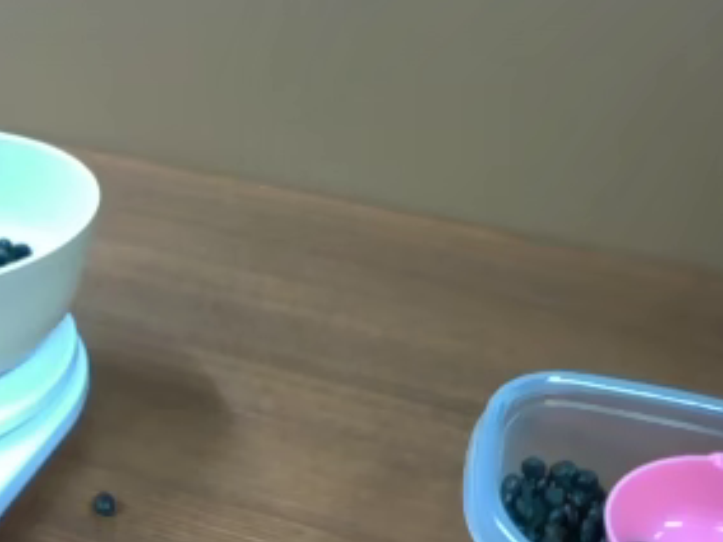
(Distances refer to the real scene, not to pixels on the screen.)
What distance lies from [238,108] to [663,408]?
1.360 feet

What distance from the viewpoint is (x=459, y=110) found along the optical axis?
0.601 meters

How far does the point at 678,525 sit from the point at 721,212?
358 mm

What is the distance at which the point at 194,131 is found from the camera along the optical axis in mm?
653

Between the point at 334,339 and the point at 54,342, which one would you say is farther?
the point at 334,339

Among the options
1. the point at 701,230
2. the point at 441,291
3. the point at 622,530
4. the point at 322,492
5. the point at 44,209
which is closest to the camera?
the point at 622,530

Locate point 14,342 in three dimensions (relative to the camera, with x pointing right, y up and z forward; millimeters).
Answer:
(-138, -28, 329)

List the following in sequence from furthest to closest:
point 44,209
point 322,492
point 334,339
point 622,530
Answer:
point 334,339 → point 44,209 → point 322,492 → point 622,530

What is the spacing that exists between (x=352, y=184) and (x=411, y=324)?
0.601 ft

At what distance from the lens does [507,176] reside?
0.617 metres

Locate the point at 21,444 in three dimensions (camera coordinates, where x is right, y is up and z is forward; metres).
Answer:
(-0.137, -0.069, 0.335)

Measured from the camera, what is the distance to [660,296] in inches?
22.41

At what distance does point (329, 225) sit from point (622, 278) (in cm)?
21.1

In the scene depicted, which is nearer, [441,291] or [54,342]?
[54,342]

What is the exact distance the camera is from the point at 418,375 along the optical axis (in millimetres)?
453

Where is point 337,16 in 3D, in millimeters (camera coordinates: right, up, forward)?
(-17, 185, 589)

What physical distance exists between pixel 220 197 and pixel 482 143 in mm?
200

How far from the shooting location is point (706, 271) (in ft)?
2.002

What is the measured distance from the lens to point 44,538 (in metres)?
0.326

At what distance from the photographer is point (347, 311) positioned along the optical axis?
0.502 m

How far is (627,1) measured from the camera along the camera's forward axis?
0.543 m

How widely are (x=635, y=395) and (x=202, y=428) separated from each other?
19.5 centimetres

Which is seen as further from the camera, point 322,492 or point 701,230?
point 701,230
